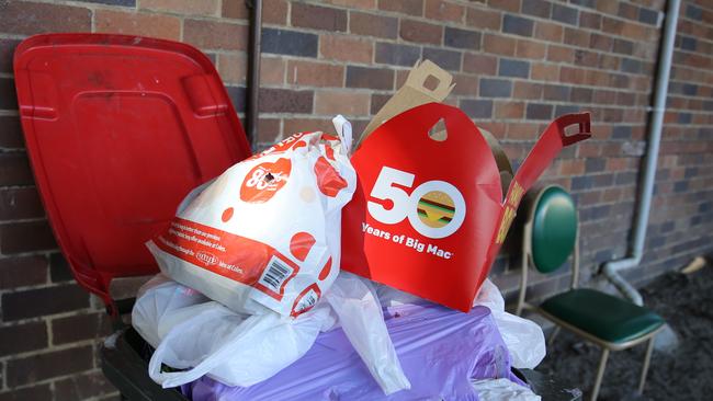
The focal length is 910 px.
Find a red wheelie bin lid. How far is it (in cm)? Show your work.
Location: (120, 141)
Endpoints: (111, 310), (126, 36)
Span in pixels = sqrt((126 - 111)^2 + (310 - 36)^2) = 274 px
Physical span: about 52.8 cm
Depth = focal length * physical span / span in pixels = 910 * 52.8 / 274 = 175.4 cm
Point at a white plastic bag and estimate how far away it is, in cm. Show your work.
Location: (266, 228)
Endpoints: (191, 287), (349, 142)
Span in pixels = sqrt((349 - 191)^2 + (287 - 142)^2) = 214 px
Physical span: about 35.2 cm
Depth = focal length * physical span / span in pixels = 910 * 35.2 / 214 = 149.7 cm
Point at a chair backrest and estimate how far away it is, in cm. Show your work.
Location: (549, 236)
Endpoints: (519, 313), (559, 186)
Span in pixels = sqrt((559 - 519)^2 + (313 - 186)^2) = 133 px
Physical span: about 41.6 cm
Depth = focal length * physical span / span in pixels = 910 * 41.6 / 133 = 284.6 cm
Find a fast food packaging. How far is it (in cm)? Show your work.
Location: (438, 192)
Endpoints: (381, 282), (477, 128)
Span in pixels = sqrt((477 - 381)^2 + (282 - 128)^2) = 181 px
Physical span: about 31.3 cm
Depth = focal length * physical span / span in pixels = 910 * 31.3 / 181 = 157.4 cm
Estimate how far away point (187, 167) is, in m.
1.822
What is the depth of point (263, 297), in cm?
145.1
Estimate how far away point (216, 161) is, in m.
1.856
